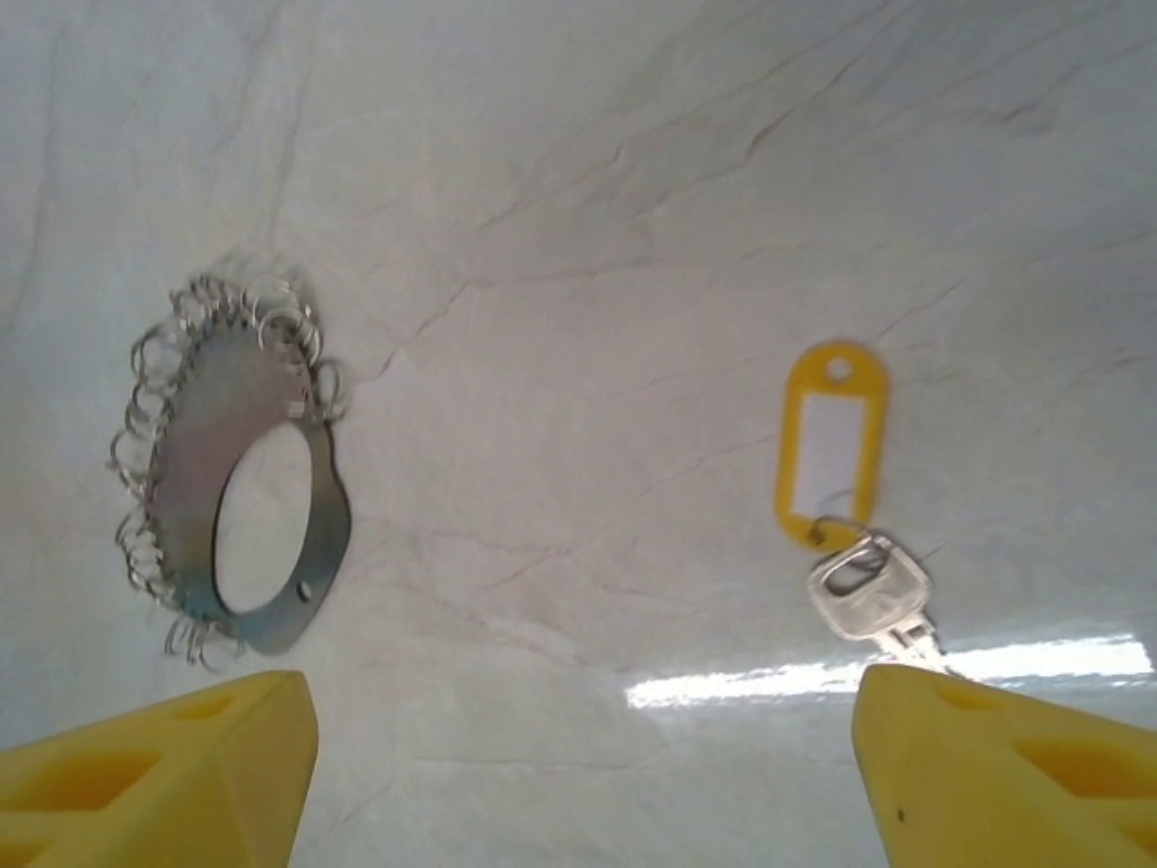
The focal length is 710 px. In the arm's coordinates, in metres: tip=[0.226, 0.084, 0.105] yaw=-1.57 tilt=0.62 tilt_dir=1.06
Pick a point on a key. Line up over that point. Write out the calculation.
Key: pixel (872, 597)
Spot straight below the gripper: (786, 522)
Error right in the image ≈ 0.021 m
Error up in the image ≈ -0.016 m
Image right, in the arm's axes = (cos(yaw), sin(yaw)) = (cos(-1.57), sin(-1.57)) = (0.001, -1.000)
Image up, in the arm's axes = (-sin(yaw), cos(yaw)) = (1.000, 0.001)
Move = error right * image right + error up * image up = 0.021 * (0.001, -1.000) + (-0.016) * (1.000, 0.001) = (-0.016, -0.021) m
Goal = tip + move = (0.226, 0.084) + (-0.016, -0.021) = (0.210, 0.063) m
Length of the move = sqrt((-0.016)^2 + (-0.021)^2) = 0.026 m
Already lined up (within 0.02 m)? 0.026 >= 0.02, so no
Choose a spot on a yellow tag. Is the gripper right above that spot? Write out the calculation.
Yellow tag: pixel (832, 442)
Spot straight below the gripper: (786, 522)
Error right in the image ≈ 0.010 m
Error up in the image ≈ 0.020 m
Image right, in the arm's axes = (cos(yaw), sin(yaw)) = (cos(-1.57), sin(-1.57)) = (0.001, -1.000)
Image up, in the arm's axes = (-sin(yaw), cos(yaw)) = (1.000, 0.001)
Move = error right * image right + error up * image up = 0.010 * (0.001, -1.000) + 0.020 * (1.000, 0.001) = (0.020, -0.010) m
Goal = tip + move = (0.226, 0.084) + (0.020, -0.010) = (0.246, 0.074) m
Length of the move = sqrt(0.020^2 + (-0.010)^2) = 0.022 m
Lined up (within 0.02 m)? 0.022 >= 0.02, so no
